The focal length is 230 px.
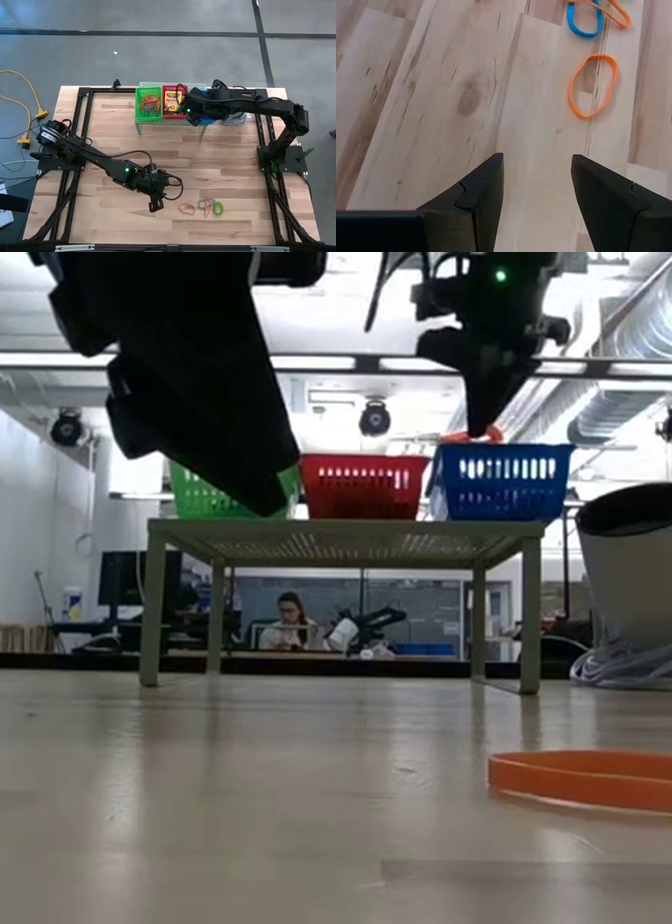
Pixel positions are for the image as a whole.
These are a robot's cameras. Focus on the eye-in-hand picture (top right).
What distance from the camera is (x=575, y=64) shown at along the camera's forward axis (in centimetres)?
21.9

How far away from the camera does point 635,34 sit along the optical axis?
9.23 inches

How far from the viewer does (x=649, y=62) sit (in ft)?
0.75

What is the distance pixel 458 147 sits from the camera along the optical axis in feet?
0.63

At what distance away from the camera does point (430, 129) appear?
19.2 cm

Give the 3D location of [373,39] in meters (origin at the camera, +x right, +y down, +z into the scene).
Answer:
(-0.112, -0.075, 0.202)

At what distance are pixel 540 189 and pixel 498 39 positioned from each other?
14.3 cm

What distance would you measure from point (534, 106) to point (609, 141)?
0.255 ft

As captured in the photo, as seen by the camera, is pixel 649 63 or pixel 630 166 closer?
pixel 630 166

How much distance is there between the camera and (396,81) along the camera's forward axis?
19.6 centimetres

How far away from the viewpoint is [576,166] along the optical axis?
9.5 cm

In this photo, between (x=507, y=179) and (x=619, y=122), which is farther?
(x=619, y=122)

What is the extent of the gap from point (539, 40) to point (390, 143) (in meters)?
0.16

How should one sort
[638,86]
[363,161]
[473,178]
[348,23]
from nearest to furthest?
[473,178] < [363,161] < [348,23] < [638,86]

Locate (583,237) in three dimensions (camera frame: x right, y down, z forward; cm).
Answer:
(6.8, 9.4, 18.7)

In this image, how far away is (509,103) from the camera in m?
0.20

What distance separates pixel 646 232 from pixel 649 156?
0.621 feet
